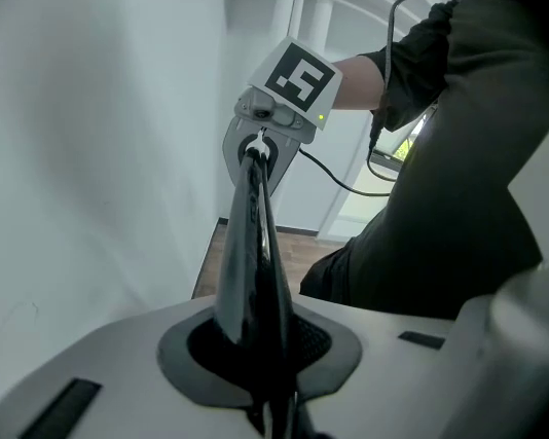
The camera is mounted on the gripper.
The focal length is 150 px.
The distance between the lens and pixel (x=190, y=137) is 55.7 cm.
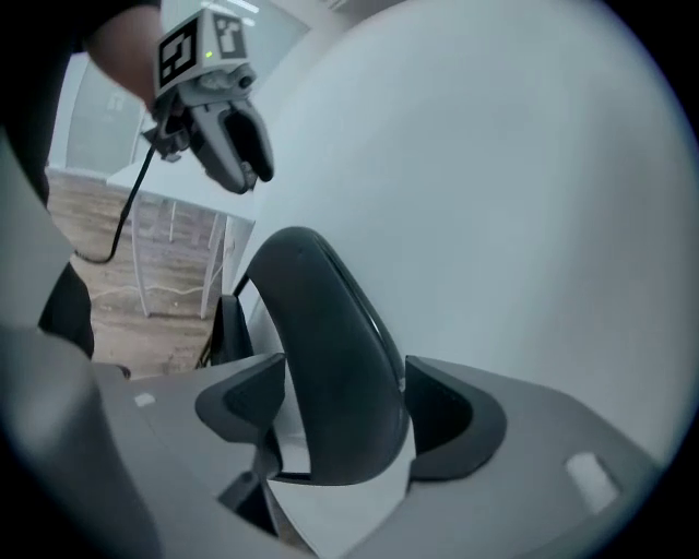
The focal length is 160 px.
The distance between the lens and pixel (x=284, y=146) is 54.6 cm.
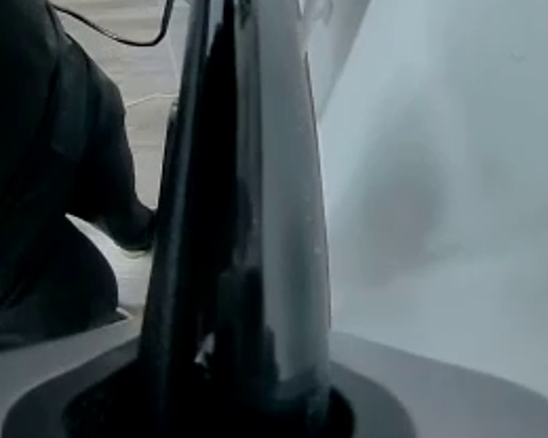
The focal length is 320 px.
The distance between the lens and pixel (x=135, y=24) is 136.5 cm.
